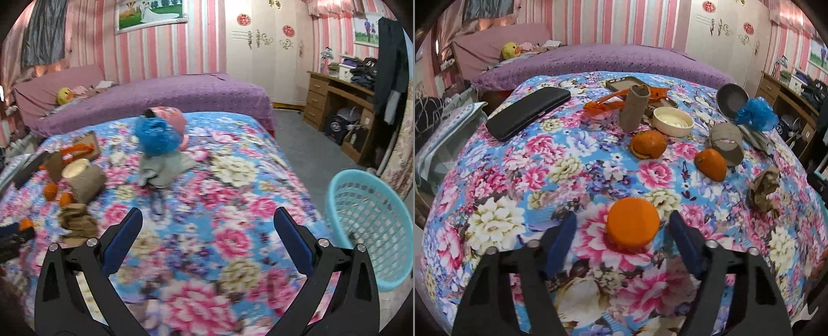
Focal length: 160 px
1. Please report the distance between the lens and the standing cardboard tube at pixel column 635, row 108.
Estimated at 18 cm.
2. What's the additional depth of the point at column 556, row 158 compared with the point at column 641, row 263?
The gap is 7 cm.
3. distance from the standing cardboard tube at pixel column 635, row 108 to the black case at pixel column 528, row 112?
Straight line: 16 cm.
